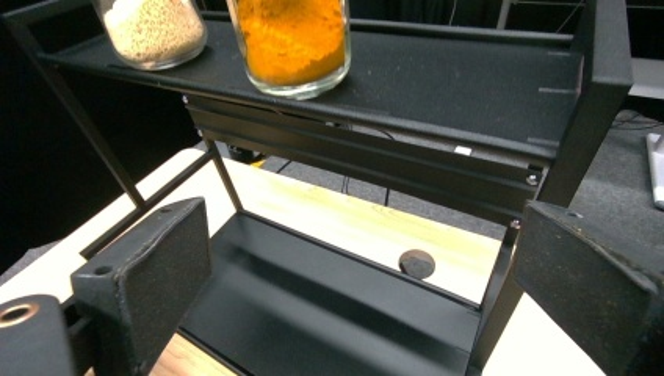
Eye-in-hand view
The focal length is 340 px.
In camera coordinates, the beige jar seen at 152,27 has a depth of 22 cm.
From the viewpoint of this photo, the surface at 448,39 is 22 cm away.
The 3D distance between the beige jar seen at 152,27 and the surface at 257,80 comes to 10 cm.
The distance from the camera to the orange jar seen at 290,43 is 16 cm.
